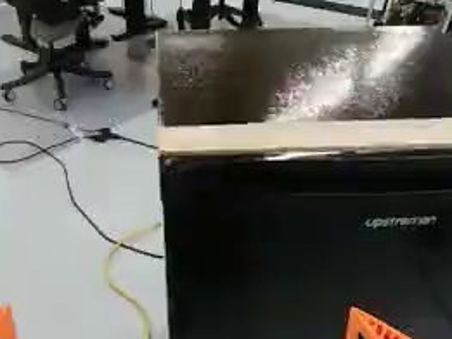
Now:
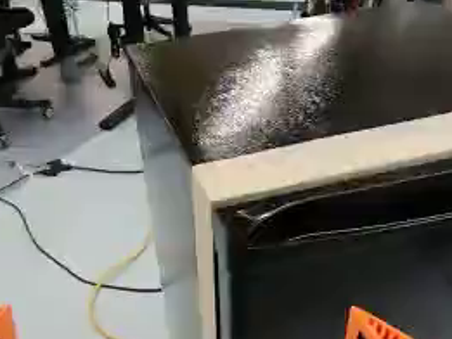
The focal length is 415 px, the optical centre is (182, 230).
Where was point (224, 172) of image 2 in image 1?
[178, 133]
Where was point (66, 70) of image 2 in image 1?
[134, 46]
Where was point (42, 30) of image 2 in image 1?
[119, 5]
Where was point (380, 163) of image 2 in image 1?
[303, 145]
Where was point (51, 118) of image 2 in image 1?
[110, 89]
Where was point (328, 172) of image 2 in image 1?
[260, 145]
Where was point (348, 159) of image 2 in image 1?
[281, 139]
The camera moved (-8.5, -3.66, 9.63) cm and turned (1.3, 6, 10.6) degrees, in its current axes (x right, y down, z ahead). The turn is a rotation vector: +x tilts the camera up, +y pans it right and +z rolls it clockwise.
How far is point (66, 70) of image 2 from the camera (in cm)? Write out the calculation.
In image 1: (134, 46)
Lens distortion: small
With the camera's turn undone = (134, 46) rotated by (-1.3, -6, -10.6) degrees = (57, 69)
Parallax in x = 57 - 66 = -9 px, too small to triangulate
Depth ≈ 295.1 cm
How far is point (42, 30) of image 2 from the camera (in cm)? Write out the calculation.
In image 1: (119, 5)
Lens distortion: small
With the camera's turn undone = (119, 5) rotated by (-1.3, -6, -10.6) degrees = (34, 31)
Parallax in x = 34 - 42 = -8 px, too small to triangulate
Depth ≈ 366.2 cm
